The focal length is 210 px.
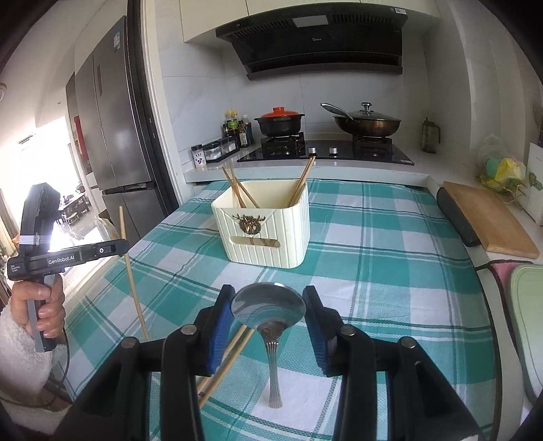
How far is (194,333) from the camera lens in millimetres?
74

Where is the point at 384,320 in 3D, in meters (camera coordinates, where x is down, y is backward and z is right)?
(0.125, -0.253, 0.171)

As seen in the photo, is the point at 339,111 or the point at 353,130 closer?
the point at 339,111

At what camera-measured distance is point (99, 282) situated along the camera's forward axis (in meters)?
0.413

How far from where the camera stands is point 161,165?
0.833m

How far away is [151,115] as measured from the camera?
69.8cm

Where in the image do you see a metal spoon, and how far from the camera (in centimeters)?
(267, 306), 10.8 centimeters

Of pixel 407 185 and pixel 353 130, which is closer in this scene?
pixel 407 185

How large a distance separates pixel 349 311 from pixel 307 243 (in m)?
0.173

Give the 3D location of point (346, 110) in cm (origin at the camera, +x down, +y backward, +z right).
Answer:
(-71.7, -98.7, 45.5)

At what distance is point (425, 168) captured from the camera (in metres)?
0.591

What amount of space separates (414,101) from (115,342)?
1551mm

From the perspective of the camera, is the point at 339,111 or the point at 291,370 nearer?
the point at 291,370

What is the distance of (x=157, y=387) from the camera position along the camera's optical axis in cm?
20.5

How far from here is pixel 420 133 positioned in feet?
2.837

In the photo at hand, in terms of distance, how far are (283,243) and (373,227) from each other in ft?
0.794

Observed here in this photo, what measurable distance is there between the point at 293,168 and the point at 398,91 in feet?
2.813

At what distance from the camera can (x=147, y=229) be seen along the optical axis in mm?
1208
